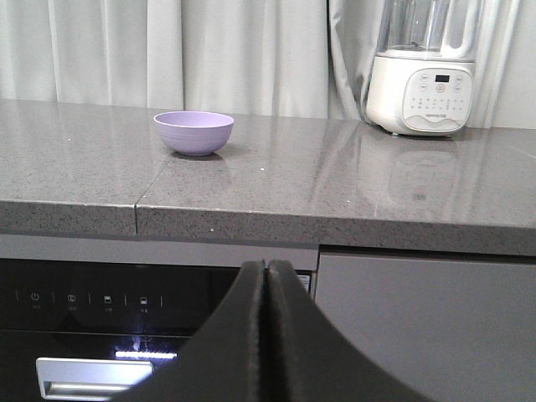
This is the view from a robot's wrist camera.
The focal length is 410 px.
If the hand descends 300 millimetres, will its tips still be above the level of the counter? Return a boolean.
False
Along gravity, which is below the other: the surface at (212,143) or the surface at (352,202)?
The surface at (352,202)
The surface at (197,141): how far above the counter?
~34 millimetres
